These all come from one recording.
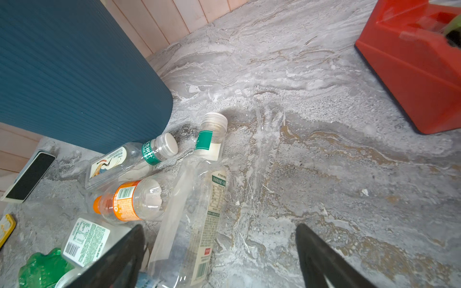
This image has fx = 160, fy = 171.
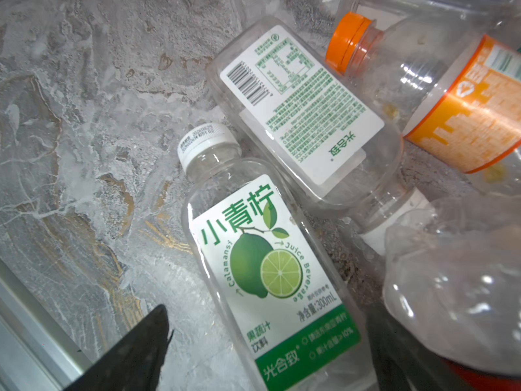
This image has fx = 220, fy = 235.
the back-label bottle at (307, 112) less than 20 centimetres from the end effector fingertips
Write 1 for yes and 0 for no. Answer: 1
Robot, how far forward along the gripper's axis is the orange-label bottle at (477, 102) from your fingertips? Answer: 4.9 centimetres
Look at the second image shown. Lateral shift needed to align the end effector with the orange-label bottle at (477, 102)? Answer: 10.3 centimetres right
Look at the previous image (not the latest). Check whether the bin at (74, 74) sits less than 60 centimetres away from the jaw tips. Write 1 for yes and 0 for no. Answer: 1
